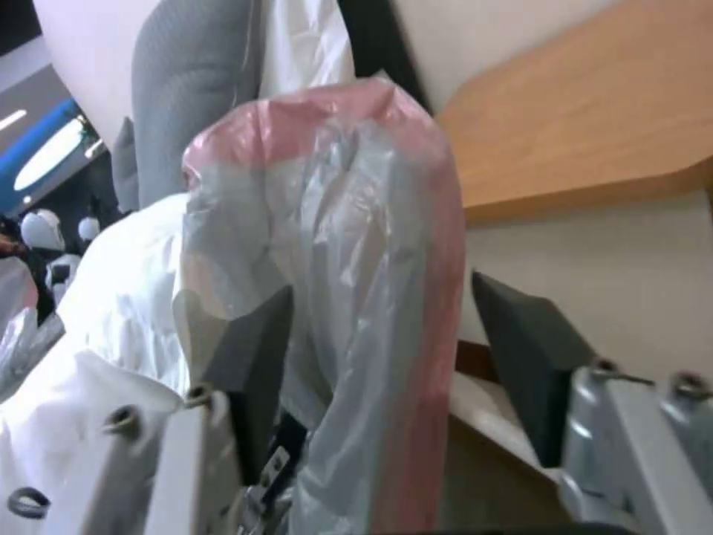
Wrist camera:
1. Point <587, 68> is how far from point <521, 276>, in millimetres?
~182 mm
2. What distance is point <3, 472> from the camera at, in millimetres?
~363 mm
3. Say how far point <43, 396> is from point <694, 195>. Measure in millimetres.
~601 mm
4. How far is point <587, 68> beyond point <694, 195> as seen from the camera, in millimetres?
~151 mm
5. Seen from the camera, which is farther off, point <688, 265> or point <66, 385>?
point <66, 385>
